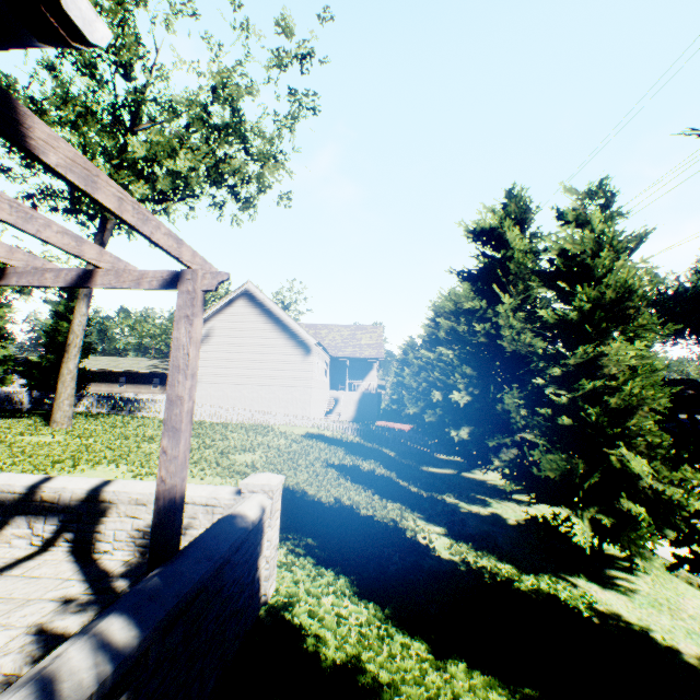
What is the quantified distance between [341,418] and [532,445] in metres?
23.5

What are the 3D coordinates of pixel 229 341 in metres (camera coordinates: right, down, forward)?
(-9.08, -0.62, 26.28)

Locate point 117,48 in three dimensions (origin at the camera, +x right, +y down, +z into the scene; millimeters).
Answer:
(-8358, -10836, 12586)

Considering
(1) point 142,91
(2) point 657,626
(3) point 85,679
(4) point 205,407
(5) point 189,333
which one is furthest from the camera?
(4) point 205,407

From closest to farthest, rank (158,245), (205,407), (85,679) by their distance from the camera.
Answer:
(85,679), (158,245), (205,407)

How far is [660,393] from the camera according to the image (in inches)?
298

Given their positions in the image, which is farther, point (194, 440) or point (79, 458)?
point (194, 440)

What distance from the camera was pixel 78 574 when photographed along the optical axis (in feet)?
12.5

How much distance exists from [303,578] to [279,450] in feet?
31.4

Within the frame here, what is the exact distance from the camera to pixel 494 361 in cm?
1373

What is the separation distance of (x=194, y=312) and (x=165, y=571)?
1850mm

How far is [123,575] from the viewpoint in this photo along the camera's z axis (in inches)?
151

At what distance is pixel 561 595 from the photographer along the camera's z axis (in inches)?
256

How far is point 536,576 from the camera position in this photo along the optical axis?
23.6ft

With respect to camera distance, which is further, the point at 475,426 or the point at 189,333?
the point at 475,426

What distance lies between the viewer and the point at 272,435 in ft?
60.2

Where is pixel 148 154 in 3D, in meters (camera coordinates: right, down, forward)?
(-11.92, -11.53, 20.67)

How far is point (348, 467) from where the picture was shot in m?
13.7

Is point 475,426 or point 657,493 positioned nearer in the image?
point 657,493

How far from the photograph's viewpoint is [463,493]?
44.2 ft

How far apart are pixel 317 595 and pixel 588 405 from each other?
290 inches

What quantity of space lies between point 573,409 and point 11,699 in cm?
914

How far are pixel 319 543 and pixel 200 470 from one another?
5254 mm
